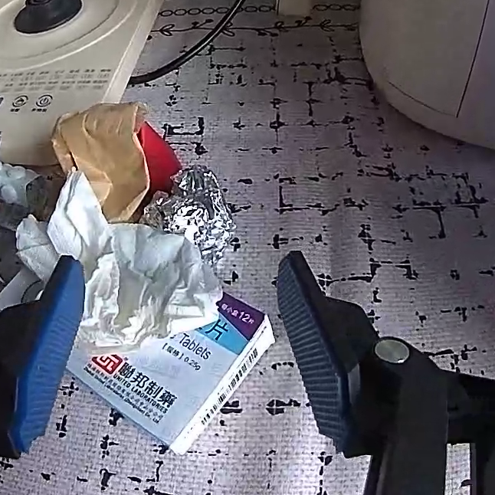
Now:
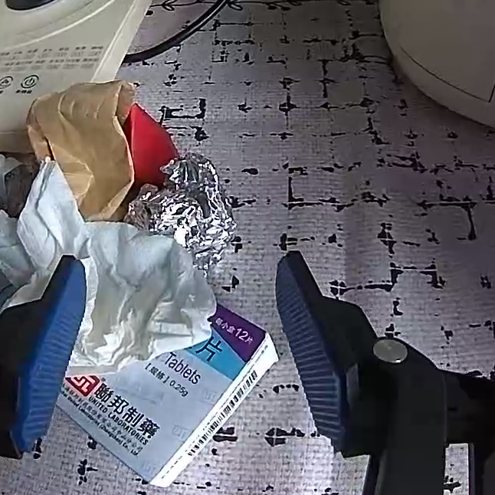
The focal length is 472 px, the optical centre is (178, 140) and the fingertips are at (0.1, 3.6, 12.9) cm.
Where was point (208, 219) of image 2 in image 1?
[213, 220]
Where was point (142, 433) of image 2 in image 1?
[161, 403]
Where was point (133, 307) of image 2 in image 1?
[152, 294]
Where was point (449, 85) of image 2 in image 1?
[420, 103]
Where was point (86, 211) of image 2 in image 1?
[107, 215]
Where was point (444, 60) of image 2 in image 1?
[415, 81]
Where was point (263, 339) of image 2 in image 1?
[263, 320]
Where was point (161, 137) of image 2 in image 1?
[165, 151]
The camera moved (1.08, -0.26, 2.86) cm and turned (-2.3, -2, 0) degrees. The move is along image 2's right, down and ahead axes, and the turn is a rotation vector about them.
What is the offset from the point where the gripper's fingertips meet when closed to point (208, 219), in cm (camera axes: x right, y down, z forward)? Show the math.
Same point in image 1: (213, 220)
Lens distortion: small
Corrected for the turn = (213, 220) rotated by (2.3, 2, 0) degrees = (229, 201)
Parallax in x = 229 − 208 = 21 px
Pixels from centre = 229 − 178 = 51 px
Depth = (focal length × move right − pixels from centre × move ahead) / parallax = (472 × 1.08 − 51 × 2.86) / 21 = (509.76 − 145.86) / 21 = 363.9 / 21 = 17.3 cm
Right of the camera = (x − centre x) × depth / focal length = (208 − 178) × 17.3 / 472 = 1.1 cm
Down from the camera = (y − centre y) × depth / focal length = (219 − 140) × 17.3 / 472 = 2.9 cm
From the fingertips = (right, down, depth) − fingertips = (1.1, 2.9, 17.3) − (0.1, 3.6, 12.9) = (1.0, -0.7, 4.4) cm
Between the fingers? no
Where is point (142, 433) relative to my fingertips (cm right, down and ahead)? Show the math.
Same point in image 1: (161, 403)
Lens distortion: too large to triangulate
Depth by eye ≈ 12.7 cm
Right of the camera ≈ -1.1 cm
Down from the camera ≈ 9.2 cm
From the fingertips = (right, down, depth) − fingertips = (-1.1, 9.2, 12.7) − (0.1, 3.6, 12.9) = (-1.2, 5.6, -0.2) cm
Between the fingers? no
